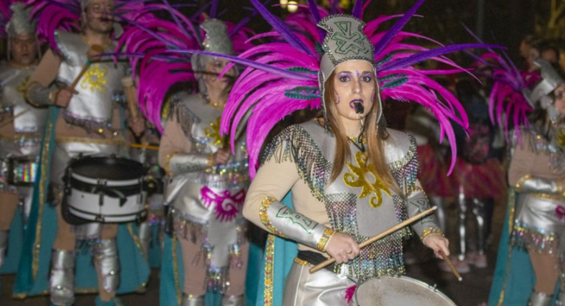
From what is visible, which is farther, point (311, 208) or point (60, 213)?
point (60, 213)

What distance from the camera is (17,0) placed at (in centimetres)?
737

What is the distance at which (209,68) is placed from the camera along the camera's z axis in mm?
5585

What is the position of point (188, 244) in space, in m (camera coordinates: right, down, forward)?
(-0.58, 0.56, 5.60)

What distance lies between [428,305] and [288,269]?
2.84ft

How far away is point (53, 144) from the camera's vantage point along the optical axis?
652cm

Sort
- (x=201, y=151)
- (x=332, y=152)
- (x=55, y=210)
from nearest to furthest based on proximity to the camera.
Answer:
(x=332, y=152) → (x=201, y=151) → (x=55, y=210)

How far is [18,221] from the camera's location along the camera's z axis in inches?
305

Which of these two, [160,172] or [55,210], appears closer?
[55,210]

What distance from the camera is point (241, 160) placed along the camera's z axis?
566 centimetres

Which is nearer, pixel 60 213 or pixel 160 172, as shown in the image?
pixel 60 213

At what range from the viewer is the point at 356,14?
4.05 meters

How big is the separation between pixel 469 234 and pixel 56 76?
15.1 feet

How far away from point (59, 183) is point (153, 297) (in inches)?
61.4

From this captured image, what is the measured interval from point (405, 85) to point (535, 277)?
8.49ft

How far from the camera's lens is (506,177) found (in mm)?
6208

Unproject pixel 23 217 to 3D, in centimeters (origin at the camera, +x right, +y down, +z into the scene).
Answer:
(-210, 52, 740)

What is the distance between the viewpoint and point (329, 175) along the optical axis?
371cm

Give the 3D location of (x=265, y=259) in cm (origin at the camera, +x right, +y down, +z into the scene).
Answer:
(-8, 48, 410)

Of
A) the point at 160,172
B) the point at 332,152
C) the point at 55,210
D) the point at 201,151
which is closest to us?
the point at 332,152

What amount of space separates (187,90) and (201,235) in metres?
1.06

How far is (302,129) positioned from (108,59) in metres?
2.95

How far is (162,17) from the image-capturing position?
8.31 m
